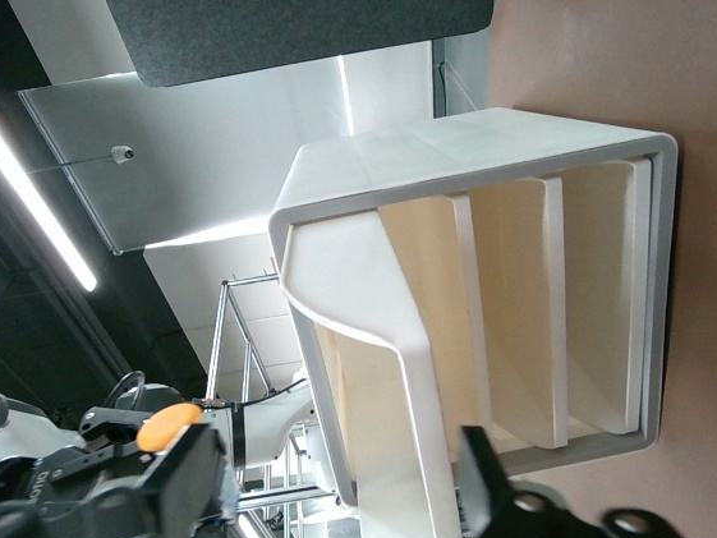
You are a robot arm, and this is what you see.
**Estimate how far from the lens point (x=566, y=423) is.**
About 43.2 cm.

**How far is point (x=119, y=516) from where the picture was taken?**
About 10.3 cm.

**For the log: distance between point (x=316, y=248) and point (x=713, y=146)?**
About 26.3 cm.

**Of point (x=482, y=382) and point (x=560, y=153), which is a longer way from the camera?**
Point (x=482, y=382).

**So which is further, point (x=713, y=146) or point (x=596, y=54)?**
Point (x=596, y=54).

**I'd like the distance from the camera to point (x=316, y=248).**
About 30.5 cm.

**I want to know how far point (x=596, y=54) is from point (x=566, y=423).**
About 32.7 cm.

